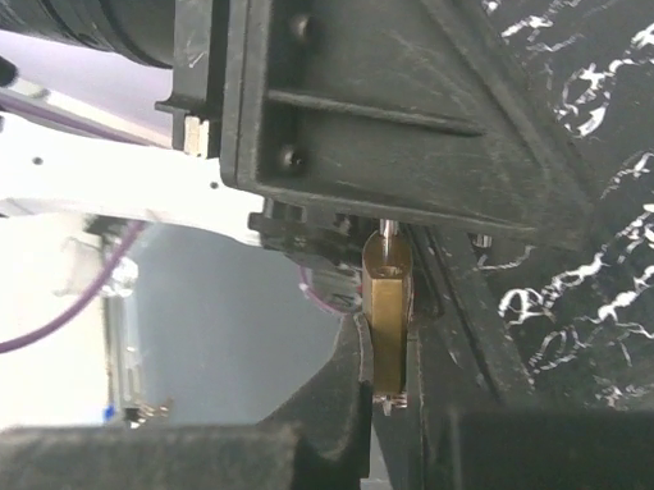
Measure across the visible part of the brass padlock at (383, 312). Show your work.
Real size ≈ 1.1 cm
Edges: (364, 312), (410, 312)
Size in pixels = 410 − 364 = 46 px
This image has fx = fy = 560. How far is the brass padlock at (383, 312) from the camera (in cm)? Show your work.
Distance from the camera = focal length × real size / size in pixels = 560 × 1.1 / 46 = 13.4 cm
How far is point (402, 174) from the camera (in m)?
0.14
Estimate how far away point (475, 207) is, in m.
0.13
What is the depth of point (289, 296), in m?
0.61
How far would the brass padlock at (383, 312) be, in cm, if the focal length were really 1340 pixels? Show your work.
Distance from the camera = focal length × real size / size in pixels = 1340 × 1.1 / 46 = 32.0 cm
